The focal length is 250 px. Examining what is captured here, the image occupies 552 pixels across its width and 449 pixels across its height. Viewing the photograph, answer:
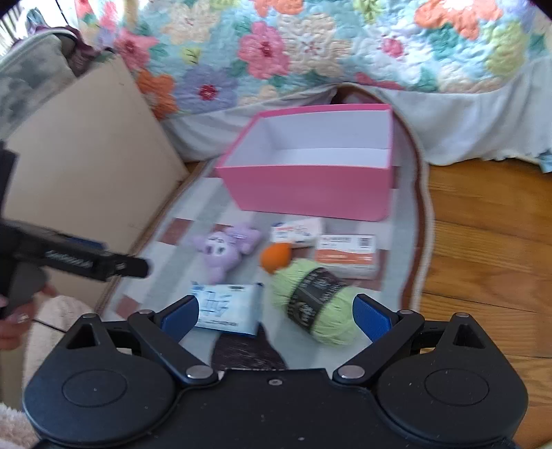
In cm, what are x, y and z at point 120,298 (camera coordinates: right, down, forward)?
(-31.2, 11.9, 44.5)

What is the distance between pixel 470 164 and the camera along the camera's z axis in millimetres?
404

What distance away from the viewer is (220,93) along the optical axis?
22.17 inches

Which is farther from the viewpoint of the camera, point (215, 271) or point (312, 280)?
point (215, 271)

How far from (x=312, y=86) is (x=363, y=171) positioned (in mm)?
323

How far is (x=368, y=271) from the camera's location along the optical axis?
31.3 centimetres

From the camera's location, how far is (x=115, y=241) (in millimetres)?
506

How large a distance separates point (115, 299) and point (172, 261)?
15.6 centimetres

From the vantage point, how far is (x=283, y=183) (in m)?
0.39

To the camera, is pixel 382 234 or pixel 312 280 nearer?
pixel 312 280

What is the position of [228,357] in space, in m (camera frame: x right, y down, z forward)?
(-0.062, 0.159, 0.319)

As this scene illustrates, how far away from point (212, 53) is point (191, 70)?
0.07 meters

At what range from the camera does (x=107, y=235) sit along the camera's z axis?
48.5 cm

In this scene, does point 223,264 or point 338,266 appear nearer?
point 338,266

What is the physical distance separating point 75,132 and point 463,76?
71.6cm

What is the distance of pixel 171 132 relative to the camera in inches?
24.97

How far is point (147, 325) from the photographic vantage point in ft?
0.25

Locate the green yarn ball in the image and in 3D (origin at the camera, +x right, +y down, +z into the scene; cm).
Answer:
[316, 304], at (4.3, 6.6, 25.5)
